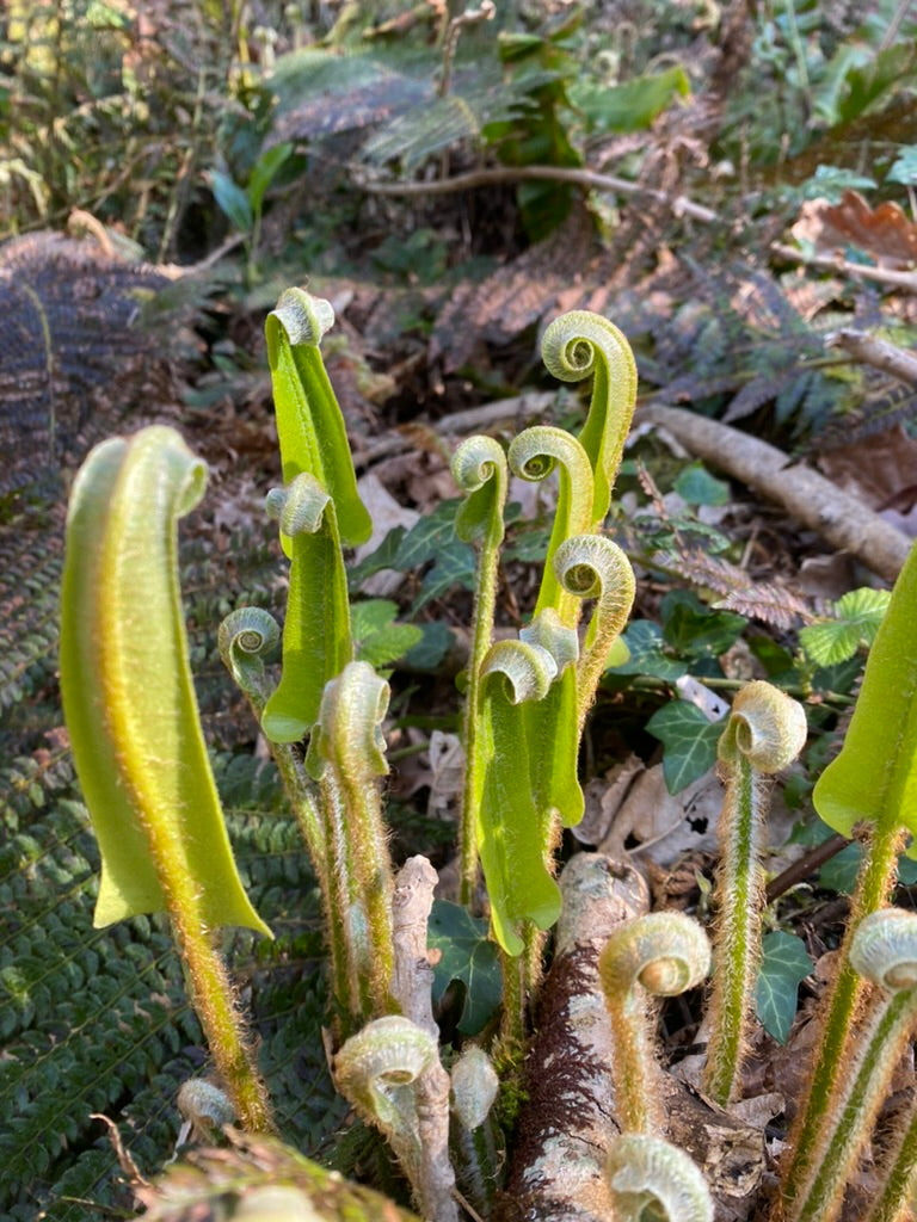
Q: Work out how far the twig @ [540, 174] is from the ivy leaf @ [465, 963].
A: 516mm
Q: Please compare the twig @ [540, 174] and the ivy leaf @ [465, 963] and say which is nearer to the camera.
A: the ivy leaf
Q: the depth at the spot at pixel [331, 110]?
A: 828mm
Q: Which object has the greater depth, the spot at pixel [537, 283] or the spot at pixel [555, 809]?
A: the spot at pixel [537, 283]
